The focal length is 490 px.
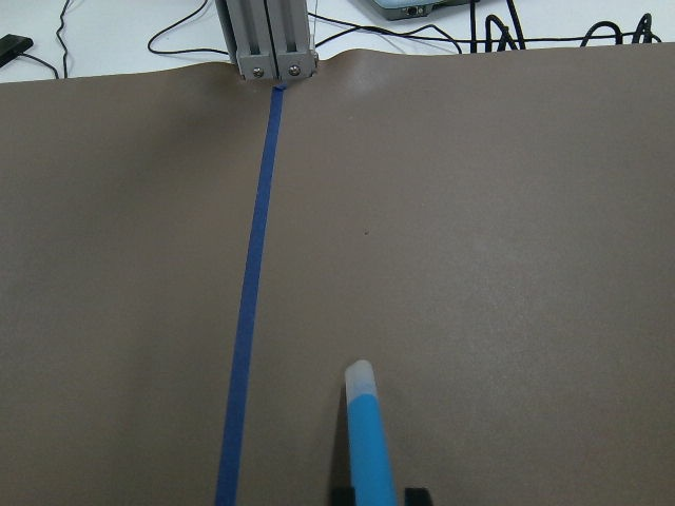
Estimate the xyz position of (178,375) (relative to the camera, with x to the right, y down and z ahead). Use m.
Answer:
(-0.089, 0.070, 0.272)

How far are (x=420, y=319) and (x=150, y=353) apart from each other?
0.518 ft

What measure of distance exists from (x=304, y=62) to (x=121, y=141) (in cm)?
17.1

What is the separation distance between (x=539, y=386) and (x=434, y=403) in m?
0.06

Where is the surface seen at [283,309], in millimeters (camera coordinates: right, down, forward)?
(-33, 35, 294)

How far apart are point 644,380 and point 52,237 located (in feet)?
1.25

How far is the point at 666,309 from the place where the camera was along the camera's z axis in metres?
0.28

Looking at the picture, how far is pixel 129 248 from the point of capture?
33.4 centimetres

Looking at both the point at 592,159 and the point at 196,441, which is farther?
the point at 592,159

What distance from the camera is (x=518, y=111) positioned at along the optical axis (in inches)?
15.58

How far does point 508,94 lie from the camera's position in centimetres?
41.0

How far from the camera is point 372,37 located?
689 mm

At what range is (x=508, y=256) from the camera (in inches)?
12.06

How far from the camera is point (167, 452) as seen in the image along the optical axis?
246mm

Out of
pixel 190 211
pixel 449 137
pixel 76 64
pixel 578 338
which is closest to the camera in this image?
pixel 578 338

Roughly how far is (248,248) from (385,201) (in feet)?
0.33

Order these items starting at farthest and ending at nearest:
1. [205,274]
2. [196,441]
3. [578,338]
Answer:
[205,274] → [578,338] → [196,441]

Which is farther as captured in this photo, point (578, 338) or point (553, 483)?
point (578, 338)

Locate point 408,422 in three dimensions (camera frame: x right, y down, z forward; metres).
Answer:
(0.036, 0.087, 0.247)

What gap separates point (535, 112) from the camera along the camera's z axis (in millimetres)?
393

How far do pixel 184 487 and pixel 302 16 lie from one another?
0.35 meters

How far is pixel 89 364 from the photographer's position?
0.920 feet

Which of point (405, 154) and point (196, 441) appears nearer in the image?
point (196, 441)
